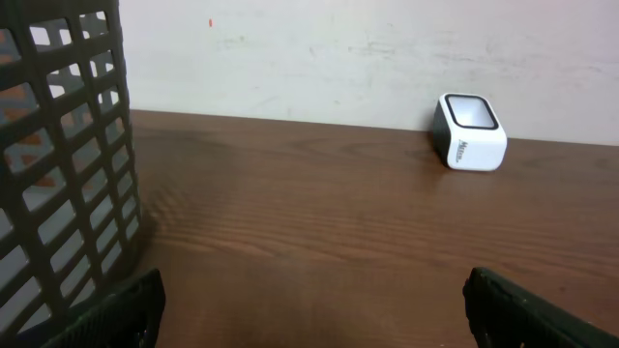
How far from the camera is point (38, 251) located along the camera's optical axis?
0.168 meters

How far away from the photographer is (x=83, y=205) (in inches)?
8.12

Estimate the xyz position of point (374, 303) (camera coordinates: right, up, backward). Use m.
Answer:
(0.056, -0.114, -0.279)

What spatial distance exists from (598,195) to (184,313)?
58.9cm

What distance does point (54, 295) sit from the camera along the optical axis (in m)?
0.185

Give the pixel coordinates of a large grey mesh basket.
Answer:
(58, 174)

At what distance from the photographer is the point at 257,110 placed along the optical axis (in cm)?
60.0

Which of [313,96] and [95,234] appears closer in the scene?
[95,234]

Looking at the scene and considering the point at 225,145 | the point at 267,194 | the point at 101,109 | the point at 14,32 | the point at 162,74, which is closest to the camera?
the point at 14,32

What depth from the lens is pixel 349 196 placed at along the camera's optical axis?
0.411 m

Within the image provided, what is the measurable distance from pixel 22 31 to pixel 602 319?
466 millimetres

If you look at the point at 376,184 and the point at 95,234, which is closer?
the point at 95,234

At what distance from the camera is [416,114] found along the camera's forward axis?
0.610m

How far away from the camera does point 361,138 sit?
0.566 meters

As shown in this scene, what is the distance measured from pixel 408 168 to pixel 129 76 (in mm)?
517

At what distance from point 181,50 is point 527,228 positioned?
59.1 cm

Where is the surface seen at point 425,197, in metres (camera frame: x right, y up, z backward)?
(0.153, -0.031, -0.424)

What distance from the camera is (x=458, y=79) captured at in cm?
57.6
